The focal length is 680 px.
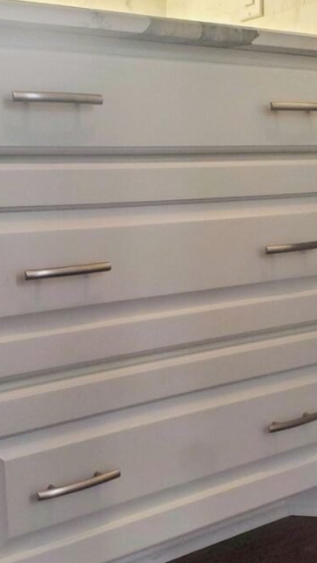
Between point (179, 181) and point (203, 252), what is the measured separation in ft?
0.38

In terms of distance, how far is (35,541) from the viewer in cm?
94

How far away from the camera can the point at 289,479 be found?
1.20m

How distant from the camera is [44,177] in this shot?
0.90 meters

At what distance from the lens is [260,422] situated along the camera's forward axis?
1151 mm

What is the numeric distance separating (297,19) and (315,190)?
1.42ft

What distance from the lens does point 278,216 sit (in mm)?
1135

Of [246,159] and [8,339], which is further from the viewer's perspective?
[246,159]

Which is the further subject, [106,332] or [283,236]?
[283,236]

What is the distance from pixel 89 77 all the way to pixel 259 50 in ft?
1.03

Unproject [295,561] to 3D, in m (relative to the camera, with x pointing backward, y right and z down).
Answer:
(-1.17, 0.24, 0.48)

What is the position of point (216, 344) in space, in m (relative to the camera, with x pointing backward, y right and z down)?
(-1.10, 0.09, 0.10)

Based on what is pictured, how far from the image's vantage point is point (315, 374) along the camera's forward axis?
1.23m

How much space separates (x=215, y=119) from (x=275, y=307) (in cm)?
33

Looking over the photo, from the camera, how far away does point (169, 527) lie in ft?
3.49

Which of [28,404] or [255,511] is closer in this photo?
[28,404]

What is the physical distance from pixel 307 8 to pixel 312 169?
1.29 ft

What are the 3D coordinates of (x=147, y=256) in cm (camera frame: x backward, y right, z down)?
(-100, -2, -4)

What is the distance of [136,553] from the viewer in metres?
1.09

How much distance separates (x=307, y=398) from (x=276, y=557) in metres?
0.28

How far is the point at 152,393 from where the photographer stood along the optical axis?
40.4 inches
